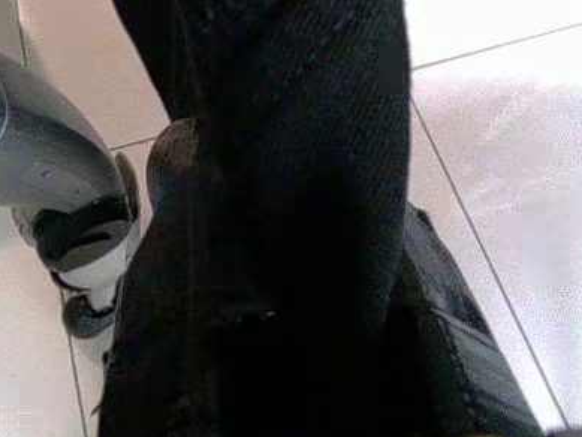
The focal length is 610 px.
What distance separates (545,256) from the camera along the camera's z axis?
822 mm

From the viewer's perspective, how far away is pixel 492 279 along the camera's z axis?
81.6 cm

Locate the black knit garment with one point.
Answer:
[282, 33]

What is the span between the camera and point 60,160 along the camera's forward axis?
1.159 feet

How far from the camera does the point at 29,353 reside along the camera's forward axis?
0.746 metres

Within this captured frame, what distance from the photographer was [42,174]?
34.7 cm

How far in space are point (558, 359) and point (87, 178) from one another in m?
0.632

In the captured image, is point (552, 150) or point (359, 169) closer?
point (359, 169)

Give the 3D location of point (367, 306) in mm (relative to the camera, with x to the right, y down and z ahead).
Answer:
(7, 9, 62)

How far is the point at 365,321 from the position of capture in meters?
0.063

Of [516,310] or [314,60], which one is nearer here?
[314,60]

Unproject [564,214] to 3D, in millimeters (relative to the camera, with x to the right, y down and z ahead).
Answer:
(364, -8, 839)

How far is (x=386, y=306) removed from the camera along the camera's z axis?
0.063 metres

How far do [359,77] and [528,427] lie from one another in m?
0.039

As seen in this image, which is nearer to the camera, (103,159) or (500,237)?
(103,159)

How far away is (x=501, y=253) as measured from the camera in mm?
826

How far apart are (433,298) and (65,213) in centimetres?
39.1

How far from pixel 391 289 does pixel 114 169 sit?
0.391 m
